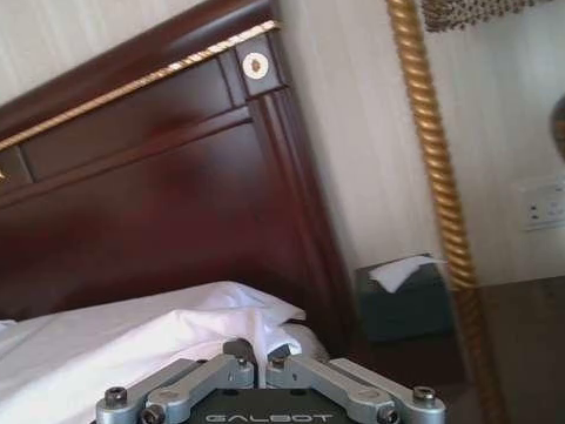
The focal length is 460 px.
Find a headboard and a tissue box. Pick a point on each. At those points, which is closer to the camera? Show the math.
Headboard: at (96, 192), depth: about 106.8 cm
Tissue box: at (401, 298), depth: about 67.8 cm
Compare the depths: 67.8 < 106.8
Closer to the camera: tissue box
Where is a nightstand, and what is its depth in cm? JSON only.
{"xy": [530, 391], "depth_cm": 55.7}
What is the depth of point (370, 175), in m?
0.860
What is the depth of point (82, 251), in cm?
114.4
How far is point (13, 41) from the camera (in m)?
1.072
